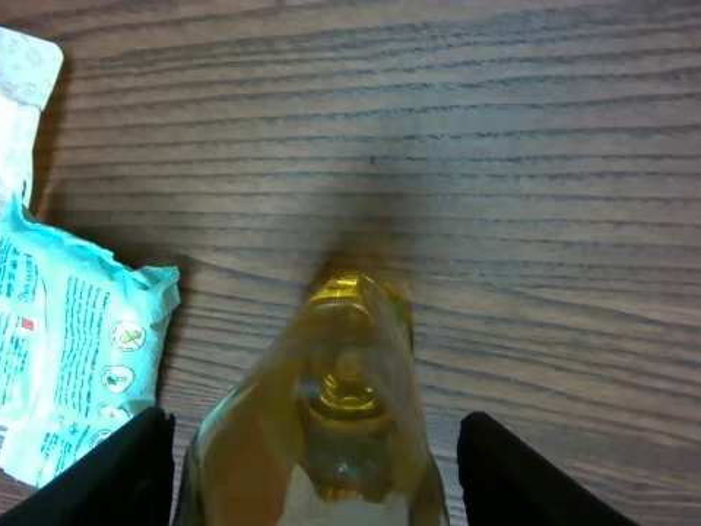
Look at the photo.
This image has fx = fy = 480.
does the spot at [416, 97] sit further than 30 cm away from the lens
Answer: No.
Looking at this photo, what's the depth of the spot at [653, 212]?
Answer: Estimated at 18.0 cm.
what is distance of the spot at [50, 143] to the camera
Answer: 19.4 cm, roughly.
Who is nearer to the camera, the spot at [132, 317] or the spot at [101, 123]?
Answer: The spot at [132, 317], I think.
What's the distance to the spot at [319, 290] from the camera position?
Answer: About 18.5 cm from the camera.
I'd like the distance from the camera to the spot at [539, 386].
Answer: Roughly 19.1 cm from the viewpoint.
